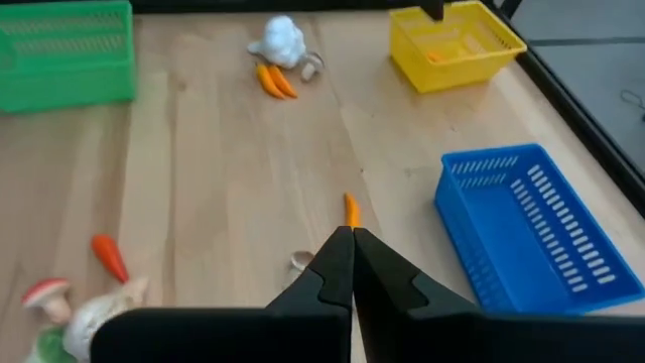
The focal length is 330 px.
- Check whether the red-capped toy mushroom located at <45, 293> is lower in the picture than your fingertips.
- Yes.
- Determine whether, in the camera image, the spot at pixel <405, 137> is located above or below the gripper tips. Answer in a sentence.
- The spot at pixel <405, 137> appears above the gripper tips in the camera image.
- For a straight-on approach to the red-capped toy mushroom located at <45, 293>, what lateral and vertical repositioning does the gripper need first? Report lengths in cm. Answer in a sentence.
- The move is 20.9 centimetres to the left and 9.9 centimetres down.
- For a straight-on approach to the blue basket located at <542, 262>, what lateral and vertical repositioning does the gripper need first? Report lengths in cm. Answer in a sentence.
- The move is 20.0 centimetres to the right and 12.6 centimetres down.
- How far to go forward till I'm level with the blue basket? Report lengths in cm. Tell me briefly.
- Approximately 17.0 centimetres.
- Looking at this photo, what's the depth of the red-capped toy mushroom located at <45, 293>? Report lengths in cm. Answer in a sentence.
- It's about 23.1 centimetres away.
